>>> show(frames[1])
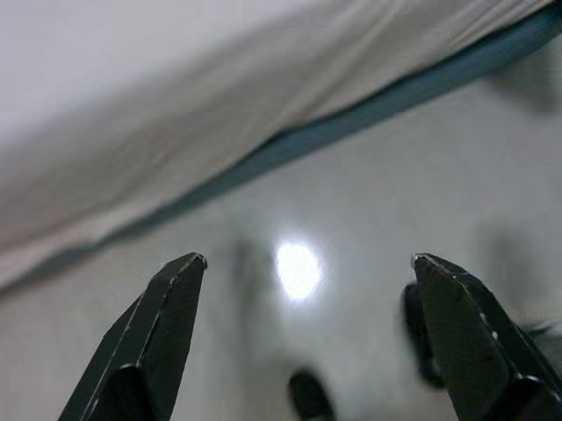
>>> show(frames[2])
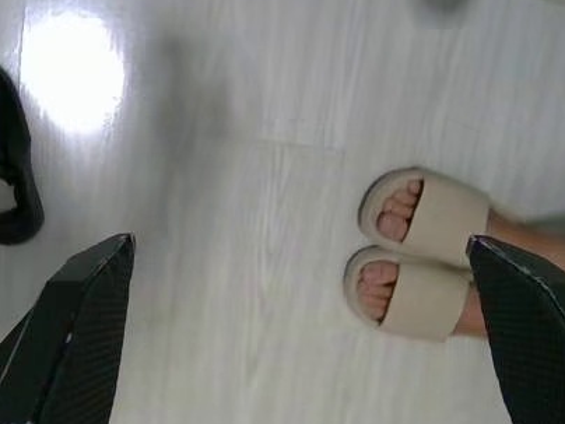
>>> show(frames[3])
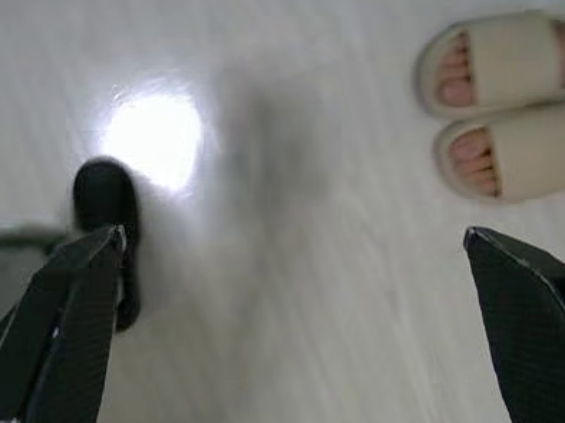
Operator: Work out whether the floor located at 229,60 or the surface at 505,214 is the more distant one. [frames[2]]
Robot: The farther one is the surface at 505,214.
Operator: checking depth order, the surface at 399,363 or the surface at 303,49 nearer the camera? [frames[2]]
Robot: The surface at 303,49, by the look of it.
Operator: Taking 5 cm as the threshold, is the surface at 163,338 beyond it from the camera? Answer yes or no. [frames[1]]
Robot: yes
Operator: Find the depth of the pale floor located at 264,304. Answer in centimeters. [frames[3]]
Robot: Roughly 70.4 cm.
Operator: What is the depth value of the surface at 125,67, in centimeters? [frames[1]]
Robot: 25.9 cm.
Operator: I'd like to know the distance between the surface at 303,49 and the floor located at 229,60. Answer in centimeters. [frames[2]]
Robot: It comes to 8.1 cm.
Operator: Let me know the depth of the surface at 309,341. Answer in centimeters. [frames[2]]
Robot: 70.4 cm or so.
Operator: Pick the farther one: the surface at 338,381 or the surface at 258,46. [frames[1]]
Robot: My answer is the surface at 338,381.
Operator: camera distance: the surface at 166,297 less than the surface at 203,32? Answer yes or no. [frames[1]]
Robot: yes
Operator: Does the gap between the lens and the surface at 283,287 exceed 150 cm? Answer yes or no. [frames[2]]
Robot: no
